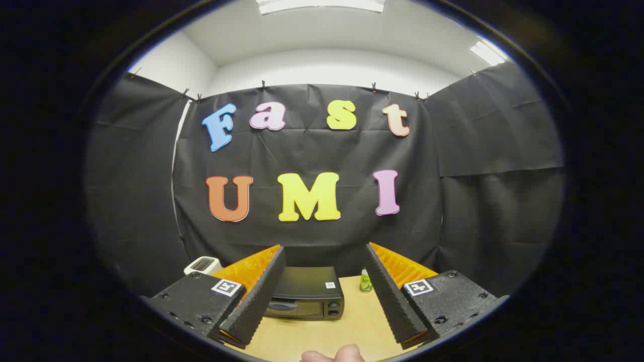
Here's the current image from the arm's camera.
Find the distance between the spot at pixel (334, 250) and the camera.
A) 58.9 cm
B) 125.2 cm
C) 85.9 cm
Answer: C
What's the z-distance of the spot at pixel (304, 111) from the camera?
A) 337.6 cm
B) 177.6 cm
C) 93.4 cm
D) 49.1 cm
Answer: C
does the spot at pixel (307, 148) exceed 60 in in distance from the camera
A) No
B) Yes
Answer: A
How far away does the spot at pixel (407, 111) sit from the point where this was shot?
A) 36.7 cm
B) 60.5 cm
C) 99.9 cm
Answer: C
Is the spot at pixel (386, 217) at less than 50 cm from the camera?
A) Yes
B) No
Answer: B
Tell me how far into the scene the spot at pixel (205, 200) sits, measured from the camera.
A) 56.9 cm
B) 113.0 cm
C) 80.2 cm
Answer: C
